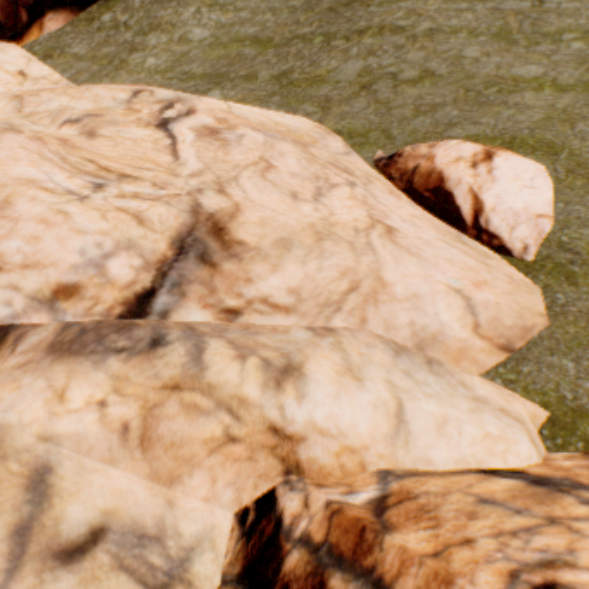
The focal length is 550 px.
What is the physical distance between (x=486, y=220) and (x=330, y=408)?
5.83 metres

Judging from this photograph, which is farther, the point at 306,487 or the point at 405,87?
the point at 405,87

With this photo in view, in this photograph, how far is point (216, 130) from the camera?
10.8 m

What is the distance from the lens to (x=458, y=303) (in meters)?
8.38

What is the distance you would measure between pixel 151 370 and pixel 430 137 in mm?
9799

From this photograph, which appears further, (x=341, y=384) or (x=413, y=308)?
(x=413, y=308)

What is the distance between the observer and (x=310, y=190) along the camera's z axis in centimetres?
966

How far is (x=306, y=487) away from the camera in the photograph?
17.2ft

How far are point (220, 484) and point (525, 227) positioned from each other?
694 cm

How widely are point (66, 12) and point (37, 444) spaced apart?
3505 centimetres

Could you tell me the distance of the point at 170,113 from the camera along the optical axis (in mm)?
11153

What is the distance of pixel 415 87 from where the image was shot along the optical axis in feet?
49.0

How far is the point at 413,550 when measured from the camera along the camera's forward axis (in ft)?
13.5

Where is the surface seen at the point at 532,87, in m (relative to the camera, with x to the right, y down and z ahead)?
(5.72, -5.13, 13.67)

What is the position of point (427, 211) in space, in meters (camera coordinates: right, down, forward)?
(2.49, -1.68, 10.95)

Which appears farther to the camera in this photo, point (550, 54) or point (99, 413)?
point (550, 54)

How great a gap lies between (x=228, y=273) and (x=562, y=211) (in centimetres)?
593

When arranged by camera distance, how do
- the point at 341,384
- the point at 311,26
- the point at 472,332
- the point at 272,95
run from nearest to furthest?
the point at 341,384, the point at 472,332, the point at 272,95, the point at 311,26

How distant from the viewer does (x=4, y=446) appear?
5.03 m

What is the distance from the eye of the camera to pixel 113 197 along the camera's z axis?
26.9 ft

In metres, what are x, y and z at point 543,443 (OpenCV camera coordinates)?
(2.76, 1.58, 7.18)

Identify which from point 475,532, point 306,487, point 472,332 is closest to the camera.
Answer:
point 475,532

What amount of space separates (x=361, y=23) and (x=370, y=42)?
2074 mm
